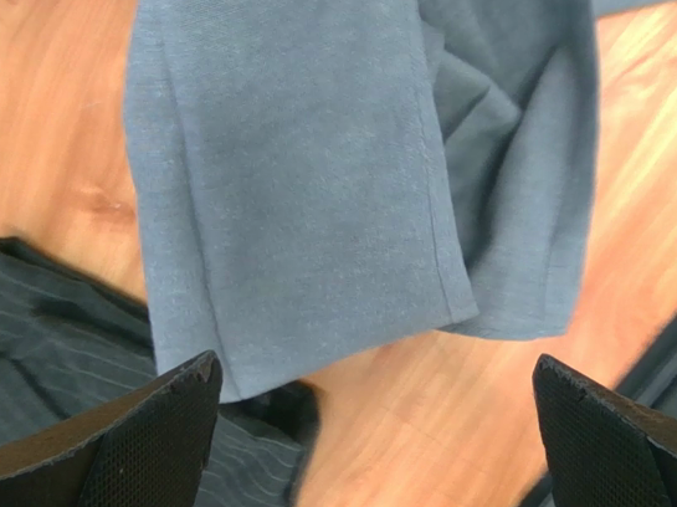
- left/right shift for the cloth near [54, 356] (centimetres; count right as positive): -17.8
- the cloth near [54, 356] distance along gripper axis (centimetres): 7.8
